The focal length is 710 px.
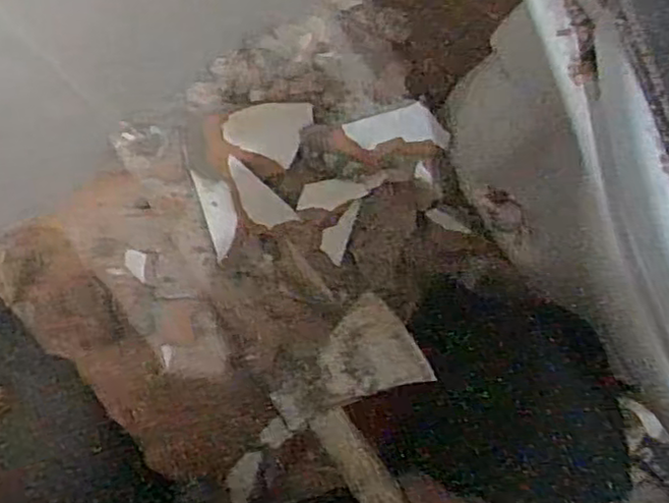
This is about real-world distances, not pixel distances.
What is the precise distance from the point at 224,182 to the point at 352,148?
13.1 cm

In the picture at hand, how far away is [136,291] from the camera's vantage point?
2.591 feet

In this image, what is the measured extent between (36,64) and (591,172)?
0.62 m

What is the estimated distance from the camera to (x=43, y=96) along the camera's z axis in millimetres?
761

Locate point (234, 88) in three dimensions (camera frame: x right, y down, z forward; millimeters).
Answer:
(-104, -170, 737)

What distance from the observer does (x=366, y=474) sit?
1.641ft

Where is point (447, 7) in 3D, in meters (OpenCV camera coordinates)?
(0.112, -0.240, 0.698)

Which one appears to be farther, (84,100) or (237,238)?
(84,100)

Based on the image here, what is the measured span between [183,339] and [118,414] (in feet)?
0.38

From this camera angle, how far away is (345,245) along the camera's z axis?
0.72 m

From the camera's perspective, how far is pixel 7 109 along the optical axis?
0.76m

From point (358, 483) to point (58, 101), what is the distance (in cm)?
52.4

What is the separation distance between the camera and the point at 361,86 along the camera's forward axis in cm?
72.6

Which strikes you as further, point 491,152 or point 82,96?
point 82,96

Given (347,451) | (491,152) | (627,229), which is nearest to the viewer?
(627,229)

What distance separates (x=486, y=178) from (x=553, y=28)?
355 mm

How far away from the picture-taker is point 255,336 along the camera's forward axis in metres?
0.72

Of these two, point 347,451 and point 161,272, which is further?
point 161,272

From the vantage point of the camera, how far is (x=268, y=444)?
517mm

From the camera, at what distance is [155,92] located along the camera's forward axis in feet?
2.51

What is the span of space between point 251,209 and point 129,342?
228mm

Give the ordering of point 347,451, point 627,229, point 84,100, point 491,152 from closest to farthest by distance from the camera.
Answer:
point 627,229 → point 347,451 → point 491,152 → point 84,100

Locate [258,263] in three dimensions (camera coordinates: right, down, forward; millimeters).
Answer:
(-76, 12, 707)
